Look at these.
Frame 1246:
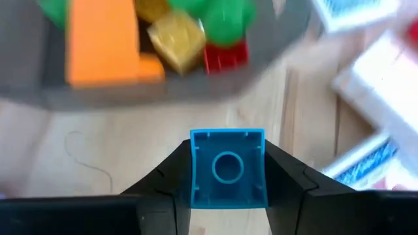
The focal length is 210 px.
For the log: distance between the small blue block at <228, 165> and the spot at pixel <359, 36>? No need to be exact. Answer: About 8 in.
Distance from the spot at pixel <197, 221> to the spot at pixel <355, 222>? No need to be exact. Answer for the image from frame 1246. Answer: About 6 in.
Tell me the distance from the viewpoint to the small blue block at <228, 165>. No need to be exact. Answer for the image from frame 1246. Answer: About 4 in.
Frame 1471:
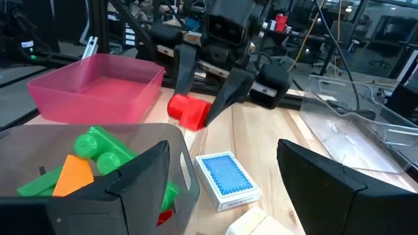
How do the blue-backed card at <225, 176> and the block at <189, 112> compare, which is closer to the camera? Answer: The block.
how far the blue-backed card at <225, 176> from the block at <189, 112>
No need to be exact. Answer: About 5 in.
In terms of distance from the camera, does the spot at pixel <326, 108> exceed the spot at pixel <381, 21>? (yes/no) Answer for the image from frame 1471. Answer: No.
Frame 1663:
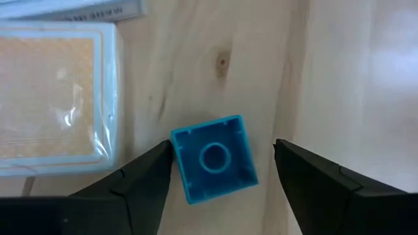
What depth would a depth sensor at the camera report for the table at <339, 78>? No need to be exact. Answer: About 6 in.
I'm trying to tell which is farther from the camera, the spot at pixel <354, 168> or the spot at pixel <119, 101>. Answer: The spot at pixel <354, 168>.
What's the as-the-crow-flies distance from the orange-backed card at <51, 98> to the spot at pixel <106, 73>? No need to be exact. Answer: About 1 in.
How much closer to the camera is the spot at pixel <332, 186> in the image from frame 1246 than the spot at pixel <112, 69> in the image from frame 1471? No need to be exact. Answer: 20 in.
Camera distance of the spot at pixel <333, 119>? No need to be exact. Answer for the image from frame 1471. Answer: About 17 in.
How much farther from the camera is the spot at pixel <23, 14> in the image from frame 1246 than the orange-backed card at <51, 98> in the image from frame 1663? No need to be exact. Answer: 4 in.
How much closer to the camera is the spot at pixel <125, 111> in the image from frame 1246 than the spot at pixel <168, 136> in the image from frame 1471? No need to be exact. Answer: 4 in.
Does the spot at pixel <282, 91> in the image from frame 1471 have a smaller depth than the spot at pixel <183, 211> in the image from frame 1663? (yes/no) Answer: No.
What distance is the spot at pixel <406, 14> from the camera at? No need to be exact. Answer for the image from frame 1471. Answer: About 146 in.
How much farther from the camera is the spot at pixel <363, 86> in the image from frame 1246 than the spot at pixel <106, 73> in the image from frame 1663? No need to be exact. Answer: 2 in.
